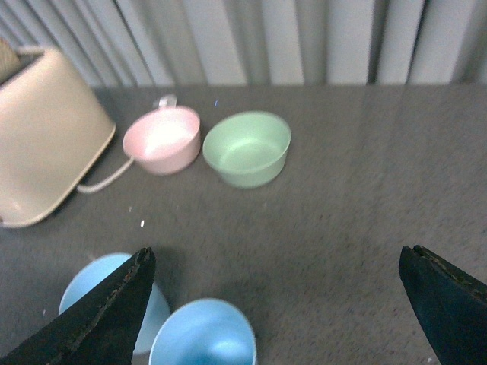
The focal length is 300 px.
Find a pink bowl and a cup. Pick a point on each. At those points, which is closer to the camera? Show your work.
Pink bowl: pixel (163, 141), depth ≈ 49.0 cm
Cup: pixel (208, 332), depth ≈ 26.5 cm
Depths: 26.5 < 49.0
Closer: cup
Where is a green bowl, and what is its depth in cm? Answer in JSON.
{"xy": [246, 147], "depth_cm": 45.4}
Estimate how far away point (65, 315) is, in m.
0.067
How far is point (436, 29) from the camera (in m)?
0.432
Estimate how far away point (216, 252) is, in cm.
35.4
